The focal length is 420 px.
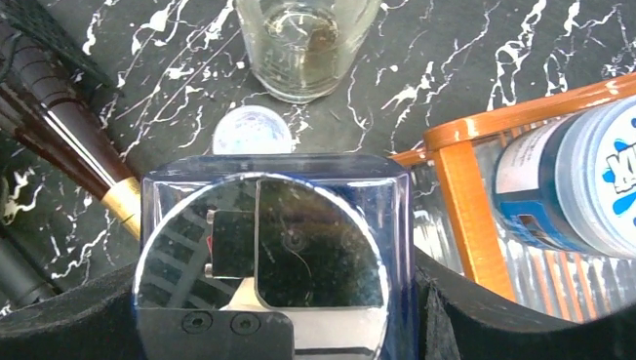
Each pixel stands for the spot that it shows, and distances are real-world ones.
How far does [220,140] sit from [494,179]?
0.635 feet

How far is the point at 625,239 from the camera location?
0.500 feet

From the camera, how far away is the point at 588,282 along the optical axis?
0.358 m

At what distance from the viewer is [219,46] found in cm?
37.0

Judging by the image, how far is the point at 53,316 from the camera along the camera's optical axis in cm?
7.1

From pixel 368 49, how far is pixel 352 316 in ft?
1.096

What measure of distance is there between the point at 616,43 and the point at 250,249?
0.462 m

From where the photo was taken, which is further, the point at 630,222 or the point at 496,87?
the point at 496,87

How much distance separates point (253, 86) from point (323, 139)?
0.251 ft

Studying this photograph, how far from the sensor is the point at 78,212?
0.348 meters

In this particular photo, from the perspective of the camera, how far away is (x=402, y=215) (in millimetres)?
95

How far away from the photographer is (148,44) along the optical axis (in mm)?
365

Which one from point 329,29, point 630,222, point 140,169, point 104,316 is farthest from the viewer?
point 140,169

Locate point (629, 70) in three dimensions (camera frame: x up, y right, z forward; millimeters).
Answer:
(104, 297, 405)

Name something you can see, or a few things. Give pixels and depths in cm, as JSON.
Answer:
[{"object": "blue-lidded jar", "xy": [616, 177], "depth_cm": 15.3}]

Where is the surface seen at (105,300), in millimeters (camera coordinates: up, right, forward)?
(-24, -41, 81)

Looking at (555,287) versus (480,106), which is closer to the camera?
(555,287)

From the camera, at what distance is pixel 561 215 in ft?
0.565
